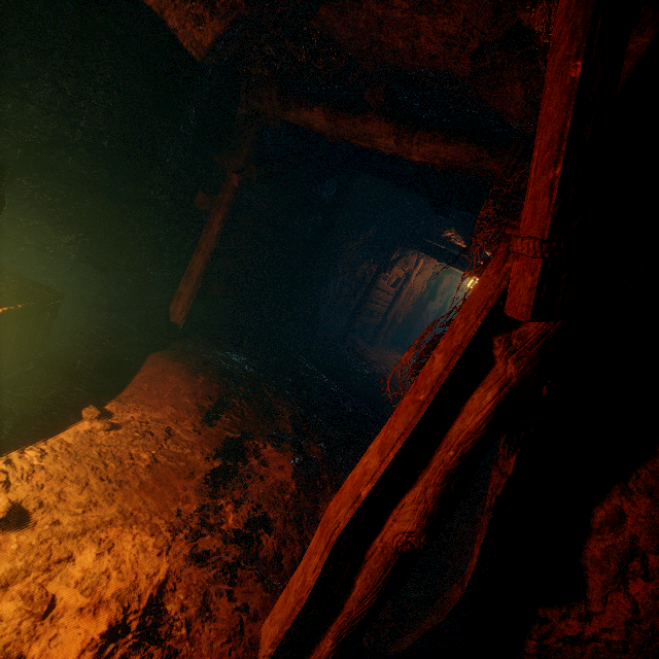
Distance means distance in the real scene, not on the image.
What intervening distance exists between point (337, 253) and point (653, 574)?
309 inches

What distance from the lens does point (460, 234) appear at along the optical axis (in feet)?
29.3

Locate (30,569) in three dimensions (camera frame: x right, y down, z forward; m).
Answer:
(-1.76, 1.41, 1.94)

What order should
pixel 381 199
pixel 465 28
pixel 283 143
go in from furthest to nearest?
pixel 381 199 > pixel 283 143 > pixel 465 28

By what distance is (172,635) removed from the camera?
2018 mm

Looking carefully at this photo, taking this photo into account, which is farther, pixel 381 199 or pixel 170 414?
pixel 381 199

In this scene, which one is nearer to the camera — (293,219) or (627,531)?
(627,531)

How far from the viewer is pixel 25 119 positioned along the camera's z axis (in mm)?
3387

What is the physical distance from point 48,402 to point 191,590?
229 cm

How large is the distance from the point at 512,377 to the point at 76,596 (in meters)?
2.76

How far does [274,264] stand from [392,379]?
16.8 ft

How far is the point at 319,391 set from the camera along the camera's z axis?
6.39 m

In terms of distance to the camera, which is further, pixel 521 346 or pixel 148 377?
pixel 148 377

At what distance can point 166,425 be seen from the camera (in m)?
3.68

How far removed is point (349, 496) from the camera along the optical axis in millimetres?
1843

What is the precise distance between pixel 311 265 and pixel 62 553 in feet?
19.9

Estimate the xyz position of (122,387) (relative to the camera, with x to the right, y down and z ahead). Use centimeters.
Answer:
(-247, 69, 393)

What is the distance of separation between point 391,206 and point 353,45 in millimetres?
5263

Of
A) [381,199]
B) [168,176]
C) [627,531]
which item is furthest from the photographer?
[381,199]

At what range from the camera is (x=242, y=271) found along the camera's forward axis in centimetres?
626

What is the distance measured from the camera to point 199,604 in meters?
2.23

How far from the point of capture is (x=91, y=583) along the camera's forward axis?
2.04 metres

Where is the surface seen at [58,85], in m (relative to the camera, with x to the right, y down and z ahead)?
(-2.80, -2.51, 3.40)
